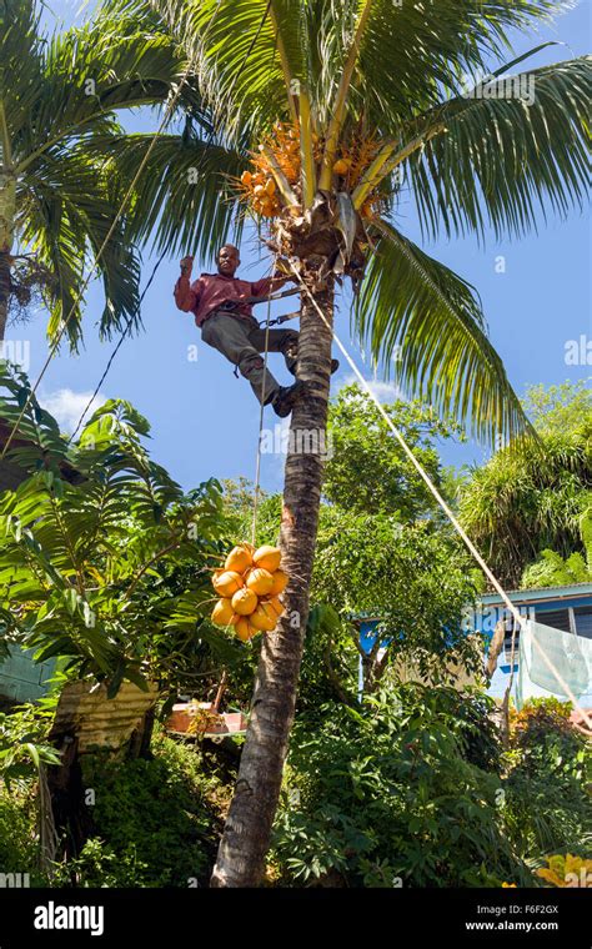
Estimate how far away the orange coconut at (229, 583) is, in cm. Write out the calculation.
Edge pixels: (212, 584), (243, 584)
Physical size ≈ 13.5 cm
Size in pixels = 243 - 212 = 31 px
Focal length ≈ 950 px
Distance = focal length * physical size / size in pixels = 950 * 13.5 / 31 = 413.7 cm
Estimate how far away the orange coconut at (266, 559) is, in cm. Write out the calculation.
Edge pixels: (252, 559), (281, 559)
Physical size ≈ 12.7 cm
Size in pixels = 281 - 252 = 29 px
Distance = focal length * physical size / size in pixels = 950 * 12.7 / 29 = 416.0 cm
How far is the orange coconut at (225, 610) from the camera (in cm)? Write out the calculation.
Edge pixels: (223, 598), (223, 627)
Physical size ≈ 12.8 cm
Size in pixels = 627 - 598 = 29 px
Distance = focal length * physical size / size in pixels = 950 * 12.8 / 29 = 419.3 cm
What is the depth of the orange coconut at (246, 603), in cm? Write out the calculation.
Edge pixels: (244, 586), (244, 617)
Physical size ≈ 13.4 cm
Size in pixels = 617 - 586 = 31 px
Distance = focal length * physical size / size in pixels = 950 * 13.4 / 31 = 410.6 cm
